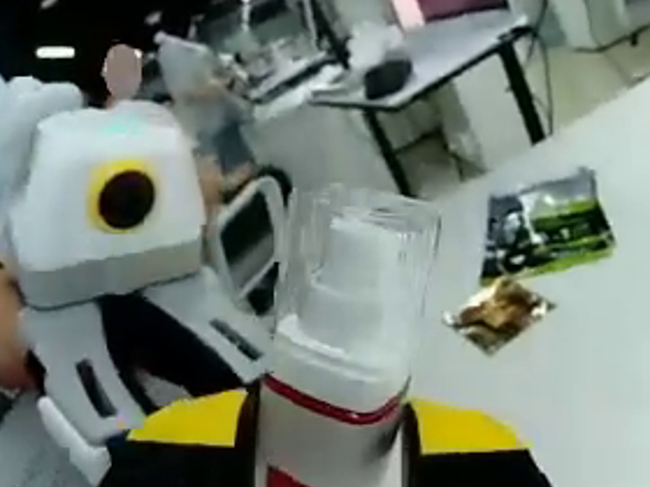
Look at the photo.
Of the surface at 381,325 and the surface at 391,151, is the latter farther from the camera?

Yes

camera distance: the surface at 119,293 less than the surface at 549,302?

Yes

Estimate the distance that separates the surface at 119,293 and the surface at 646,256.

34.2 centimetres

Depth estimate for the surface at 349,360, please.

9.3 centimetres

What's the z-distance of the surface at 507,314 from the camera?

34.4 centimetres

